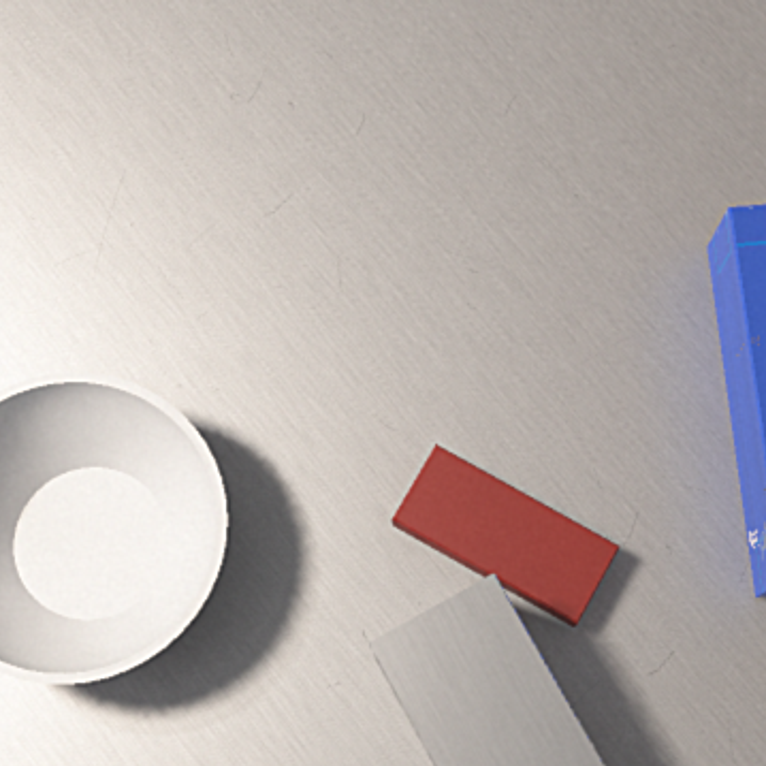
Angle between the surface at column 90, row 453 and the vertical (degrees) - 40 degrees
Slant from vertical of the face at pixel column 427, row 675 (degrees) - 90 degrees
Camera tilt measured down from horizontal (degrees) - 73 degrees
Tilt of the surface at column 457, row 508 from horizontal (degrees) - 0 degrees
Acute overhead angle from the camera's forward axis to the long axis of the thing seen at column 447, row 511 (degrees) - 56 degrees
